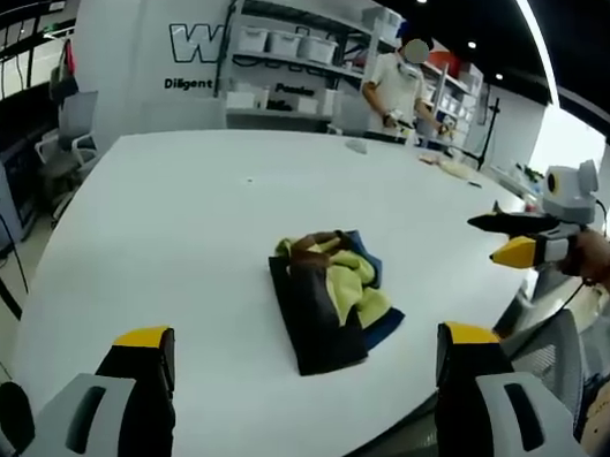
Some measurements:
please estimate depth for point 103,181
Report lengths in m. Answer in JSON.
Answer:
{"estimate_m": 0.480}
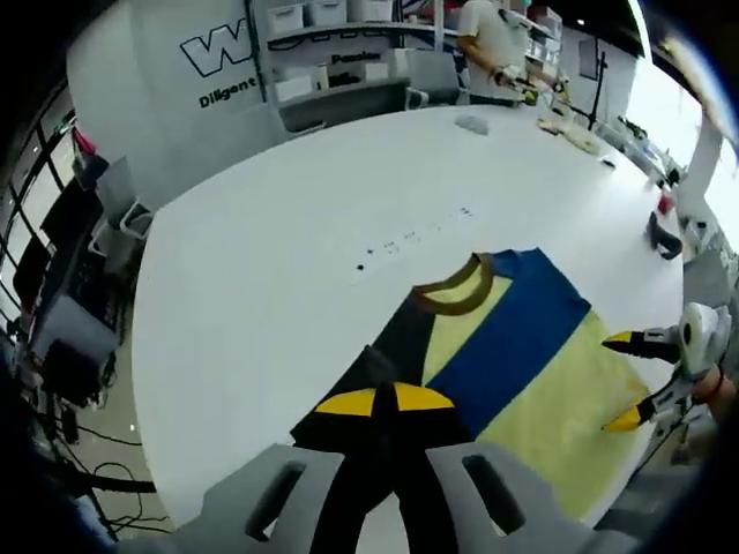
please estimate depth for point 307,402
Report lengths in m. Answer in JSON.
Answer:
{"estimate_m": 0.254}
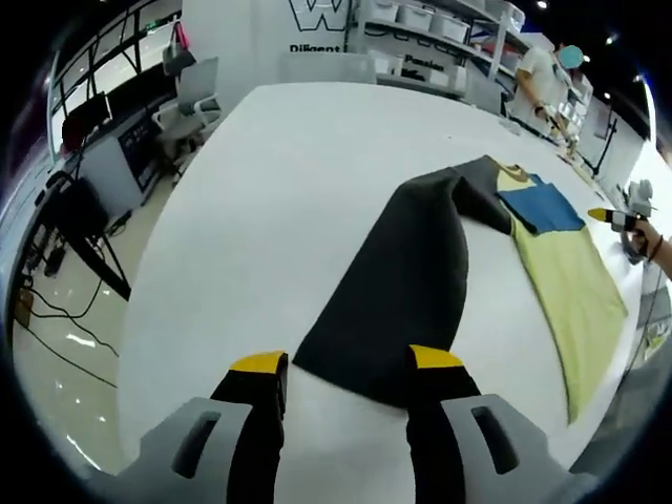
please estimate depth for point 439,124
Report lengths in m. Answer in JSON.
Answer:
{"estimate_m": 0.452}
